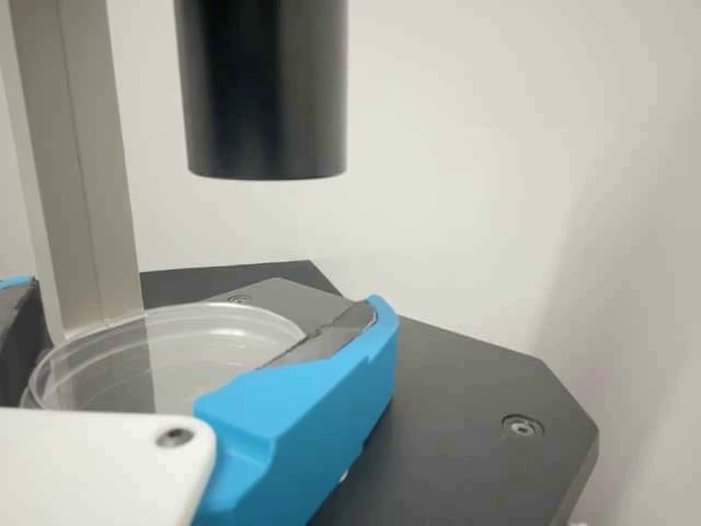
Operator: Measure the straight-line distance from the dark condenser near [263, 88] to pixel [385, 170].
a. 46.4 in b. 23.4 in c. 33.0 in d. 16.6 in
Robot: d. 16.6 in
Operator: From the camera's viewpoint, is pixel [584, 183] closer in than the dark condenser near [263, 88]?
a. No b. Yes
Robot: a. No
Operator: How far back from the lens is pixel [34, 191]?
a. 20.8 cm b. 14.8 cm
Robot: a. 20.8 cm
